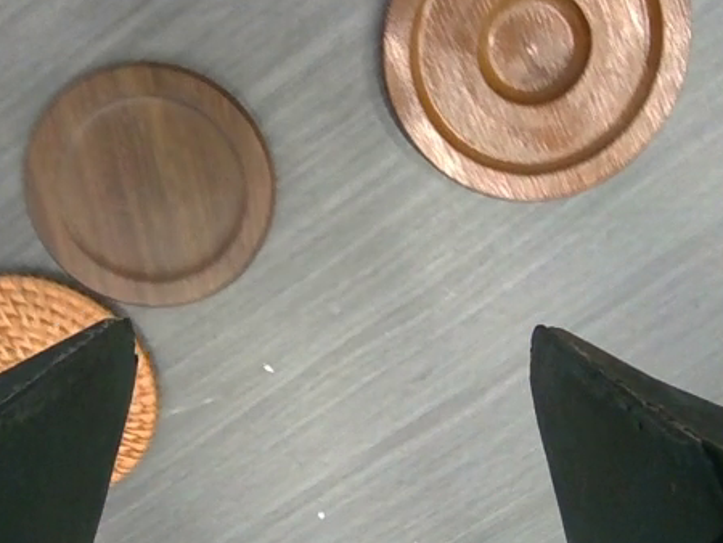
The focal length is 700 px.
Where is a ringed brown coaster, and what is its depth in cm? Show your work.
Pixel: (539, 28)
Edge pixels: (384, 39), (690, 39)
Apparent span = 690 - 384 = 306 px
Actual span ~ 10.9 cm
Distance from the camera = focal length * actual span / apparent span = 700 * 10.9 / 306 = 24.9 cm
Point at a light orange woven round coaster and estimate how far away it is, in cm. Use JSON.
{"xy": [8, 314], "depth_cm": 26.2}
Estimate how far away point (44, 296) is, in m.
0.26
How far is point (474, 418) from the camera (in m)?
0.29
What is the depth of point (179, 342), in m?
0.28
